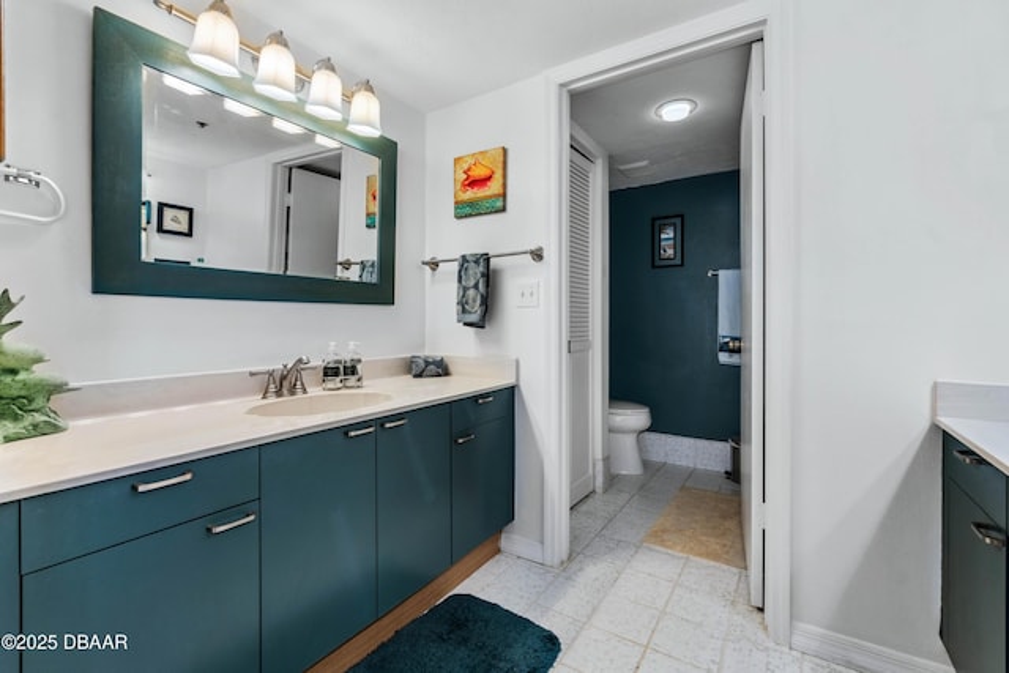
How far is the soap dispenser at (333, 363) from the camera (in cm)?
180.2
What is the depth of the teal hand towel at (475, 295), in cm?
206.6
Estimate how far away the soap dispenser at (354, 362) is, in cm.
185.6
